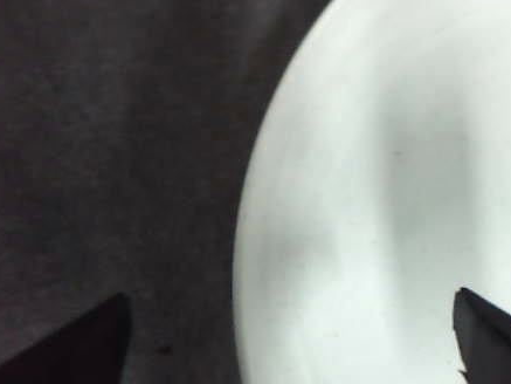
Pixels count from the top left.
Prompt: Is the pointing axis of your fingers within 1 inch of the white plate near (474, 132)? Return JSON.
Response: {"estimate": false}

Prompt: depth of the white plate near (474, 132)
(in inches) Return JSON.
Response: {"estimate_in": 6.3}

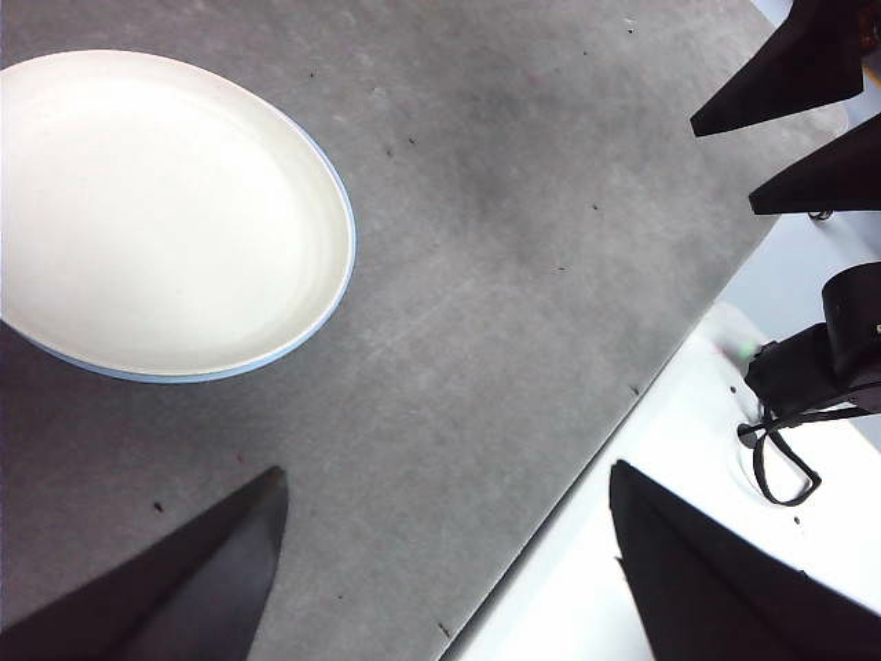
Prompt: depth of the white plate near (158, 208)
(in inches) Return JSON.
Response: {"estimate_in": 12.4}

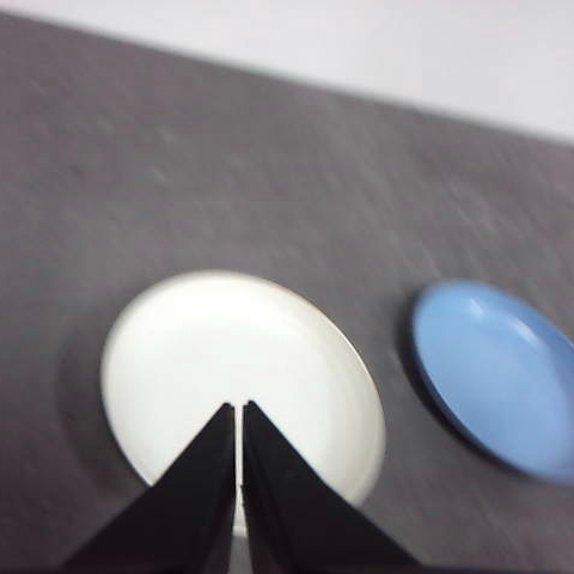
Prompt: depth of the white plate near (243, 380)
(in inches) Return JSON.
Response: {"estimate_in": 16.1}

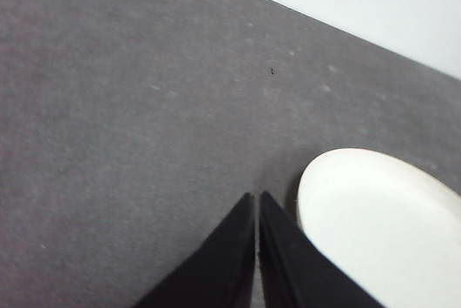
Prompt: depth of the white plate near (398, 240)
(in inches) Return JSON.
Response: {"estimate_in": 12.7}

